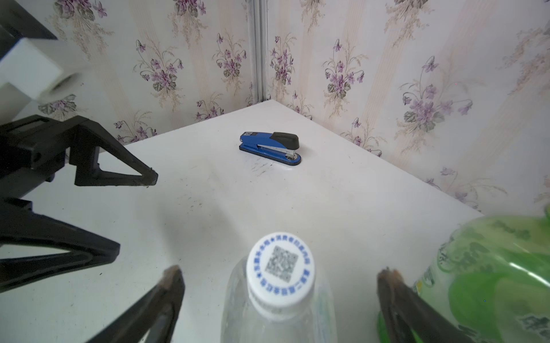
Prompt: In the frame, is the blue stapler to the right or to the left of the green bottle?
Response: left

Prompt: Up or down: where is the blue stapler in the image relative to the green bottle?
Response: up

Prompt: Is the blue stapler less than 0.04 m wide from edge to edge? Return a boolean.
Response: false

